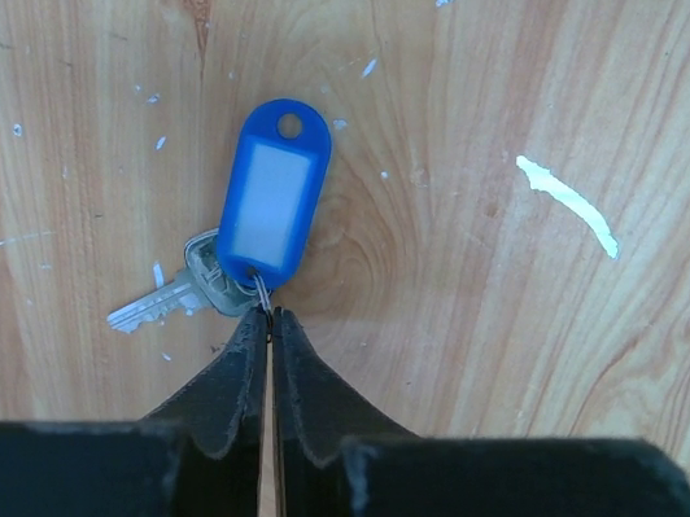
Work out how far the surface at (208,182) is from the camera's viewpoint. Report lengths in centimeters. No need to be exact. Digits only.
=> 14
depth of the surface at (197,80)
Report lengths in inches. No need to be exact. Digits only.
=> 5
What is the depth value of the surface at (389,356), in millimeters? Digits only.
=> 157
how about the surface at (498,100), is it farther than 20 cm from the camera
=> No
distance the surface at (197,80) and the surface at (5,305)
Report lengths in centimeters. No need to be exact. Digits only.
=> 9
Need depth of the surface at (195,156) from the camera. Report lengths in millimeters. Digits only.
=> 138
